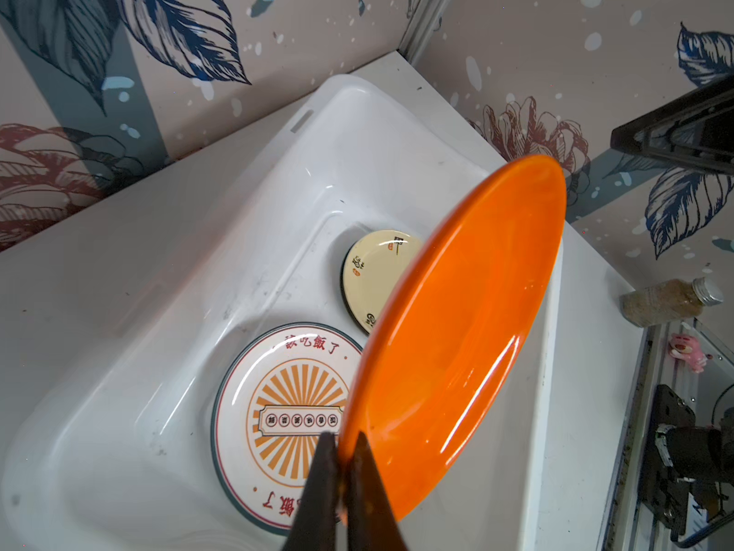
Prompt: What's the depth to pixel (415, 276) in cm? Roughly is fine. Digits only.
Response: 8

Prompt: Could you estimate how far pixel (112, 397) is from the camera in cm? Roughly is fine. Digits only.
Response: 18

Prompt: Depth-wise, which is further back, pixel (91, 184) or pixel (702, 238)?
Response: pixel (702, 238)

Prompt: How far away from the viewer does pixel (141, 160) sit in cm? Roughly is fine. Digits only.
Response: 35

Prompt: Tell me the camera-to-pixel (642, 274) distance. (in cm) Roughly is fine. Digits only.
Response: 70

